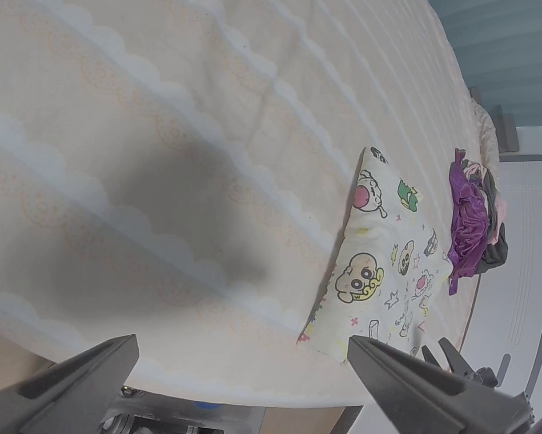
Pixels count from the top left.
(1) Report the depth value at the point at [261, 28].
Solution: 16.1 cm
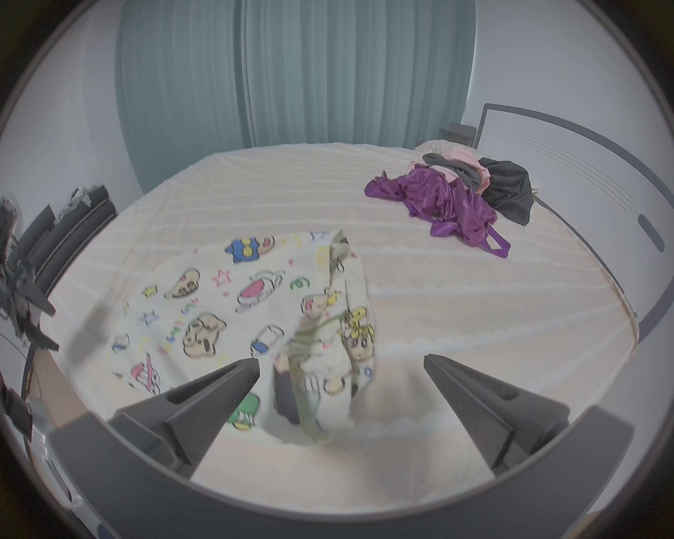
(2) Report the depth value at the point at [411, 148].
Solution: 131.9 cm
